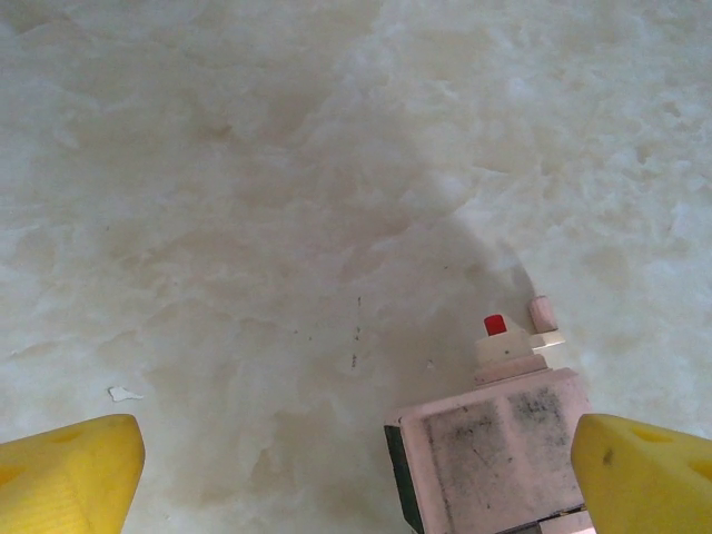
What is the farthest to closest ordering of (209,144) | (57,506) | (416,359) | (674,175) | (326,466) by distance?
(674,175) > (209,144) > (416,359) > (326,466) > (57,506)

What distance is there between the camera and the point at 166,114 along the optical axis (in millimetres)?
258

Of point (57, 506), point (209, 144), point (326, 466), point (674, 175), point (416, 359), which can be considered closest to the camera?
point (57, 506)

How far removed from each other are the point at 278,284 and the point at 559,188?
18.1 centimetres

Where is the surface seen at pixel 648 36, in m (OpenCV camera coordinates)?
(0.216, -0.172, 0.320)

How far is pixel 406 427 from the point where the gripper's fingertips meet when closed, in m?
0.080

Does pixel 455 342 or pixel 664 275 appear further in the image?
pixel 664 275

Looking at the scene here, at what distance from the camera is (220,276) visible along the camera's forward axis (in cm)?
23.1

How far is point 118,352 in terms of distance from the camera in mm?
214

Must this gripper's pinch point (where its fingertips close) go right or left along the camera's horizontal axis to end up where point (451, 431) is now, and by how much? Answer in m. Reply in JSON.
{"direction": "right", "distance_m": 0.034}

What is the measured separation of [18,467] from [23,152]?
23.7 centimetres

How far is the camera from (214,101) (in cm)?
26.4

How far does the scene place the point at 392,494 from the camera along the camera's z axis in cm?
20.6

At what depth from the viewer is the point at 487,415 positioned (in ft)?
0.548

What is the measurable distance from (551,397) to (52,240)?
25.3cm

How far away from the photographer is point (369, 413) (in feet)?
0.710

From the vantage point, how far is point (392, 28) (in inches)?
11.68

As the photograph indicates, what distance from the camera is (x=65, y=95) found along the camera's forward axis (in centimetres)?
25.5

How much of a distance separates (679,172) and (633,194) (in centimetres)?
4.0

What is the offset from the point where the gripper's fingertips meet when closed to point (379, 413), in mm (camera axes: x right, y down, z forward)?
(10, 37, 123)

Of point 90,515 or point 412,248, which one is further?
point 412,248

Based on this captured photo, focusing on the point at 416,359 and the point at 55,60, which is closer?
the point at 416,359

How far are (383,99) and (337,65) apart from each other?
0.127ft

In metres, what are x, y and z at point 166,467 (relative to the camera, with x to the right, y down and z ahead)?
(-0.089, 0.093, 0.200)

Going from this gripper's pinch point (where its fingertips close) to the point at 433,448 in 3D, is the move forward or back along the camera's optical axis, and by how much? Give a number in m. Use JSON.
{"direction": "forward", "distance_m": 0.069}

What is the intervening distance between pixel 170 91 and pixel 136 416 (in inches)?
7.37

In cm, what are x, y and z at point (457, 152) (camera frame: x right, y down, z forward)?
(6.2, -7.1, 27.0)
